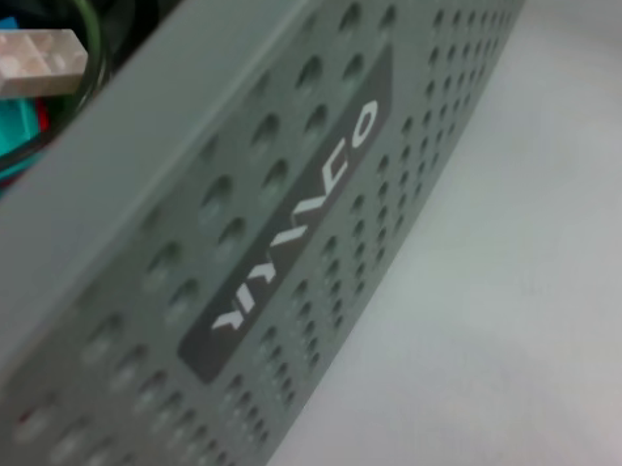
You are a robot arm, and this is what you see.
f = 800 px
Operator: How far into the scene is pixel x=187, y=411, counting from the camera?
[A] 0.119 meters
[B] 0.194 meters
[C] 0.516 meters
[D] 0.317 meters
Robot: A
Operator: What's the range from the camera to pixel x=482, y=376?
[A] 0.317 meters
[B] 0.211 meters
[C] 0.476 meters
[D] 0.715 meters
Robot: B
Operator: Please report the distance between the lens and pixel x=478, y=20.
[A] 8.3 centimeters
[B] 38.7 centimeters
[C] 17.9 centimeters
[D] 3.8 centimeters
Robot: C
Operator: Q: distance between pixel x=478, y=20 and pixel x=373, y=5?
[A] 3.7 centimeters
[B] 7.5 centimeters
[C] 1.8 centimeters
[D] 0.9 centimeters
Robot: B
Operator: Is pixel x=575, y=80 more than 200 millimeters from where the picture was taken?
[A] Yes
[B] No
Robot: A
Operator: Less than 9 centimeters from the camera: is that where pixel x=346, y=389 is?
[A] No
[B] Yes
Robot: A
